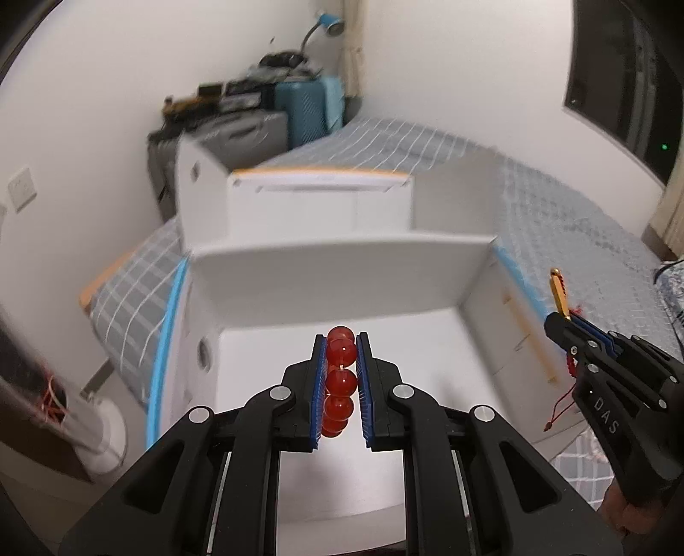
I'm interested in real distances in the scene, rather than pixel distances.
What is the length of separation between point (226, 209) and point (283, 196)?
0.10 meters

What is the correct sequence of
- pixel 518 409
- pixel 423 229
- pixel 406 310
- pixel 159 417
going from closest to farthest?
pixel 159 417 < pixel 518 409 < pixel 406 310 < pixel 423 229

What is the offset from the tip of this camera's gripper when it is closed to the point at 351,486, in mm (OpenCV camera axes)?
(10, 156, 59)

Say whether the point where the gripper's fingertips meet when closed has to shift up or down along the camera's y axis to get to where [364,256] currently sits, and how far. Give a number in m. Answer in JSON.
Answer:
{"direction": "up", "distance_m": 0.059}

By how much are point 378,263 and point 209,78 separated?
94.6cm

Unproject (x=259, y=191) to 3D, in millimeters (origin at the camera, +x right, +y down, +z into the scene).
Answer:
(-139, -155, 421)

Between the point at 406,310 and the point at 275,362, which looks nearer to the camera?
the point at 275,362

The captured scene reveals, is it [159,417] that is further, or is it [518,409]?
[518,409]

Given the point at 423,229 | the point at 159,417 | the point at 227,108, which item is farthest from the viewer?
the point at 227,108

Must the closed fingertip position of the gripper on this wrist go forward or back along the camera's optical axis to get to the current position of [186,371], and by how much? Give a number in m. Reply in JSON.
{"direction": "forward", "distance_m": 0.045}

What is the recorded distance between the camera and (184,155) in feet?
0.68

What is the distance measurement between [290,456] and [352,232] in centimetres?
37.3

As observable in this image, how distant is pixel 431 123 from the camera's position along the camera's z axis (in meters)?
1.03

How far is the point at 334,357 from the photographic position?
10.9 cm

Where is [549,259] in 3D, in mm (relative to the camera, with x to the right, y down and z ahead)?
(529, -54, 511)

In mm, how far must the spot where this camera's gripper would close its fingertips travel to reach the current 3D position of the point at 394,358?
183

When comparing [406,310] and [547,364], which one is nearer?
[547,364]

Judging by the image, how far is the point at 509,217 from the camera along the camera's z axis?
2.125 ft

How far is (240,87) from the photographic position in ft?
2.29

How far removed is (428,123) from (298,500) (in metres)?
1.36

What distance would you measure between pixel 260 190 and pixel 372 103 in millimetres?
1027

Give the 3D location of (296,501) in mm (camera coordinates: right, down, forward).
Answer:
(-40, 201, 174)

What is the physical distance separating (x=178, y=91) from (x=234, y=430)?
980mm

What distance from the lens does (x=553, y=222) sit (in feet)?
2.26

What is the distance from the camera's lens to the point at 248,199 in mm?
419

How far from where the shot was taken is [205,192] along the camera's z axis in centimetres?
28.1

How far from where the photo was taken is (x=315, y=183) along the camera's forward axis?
0.44 metres
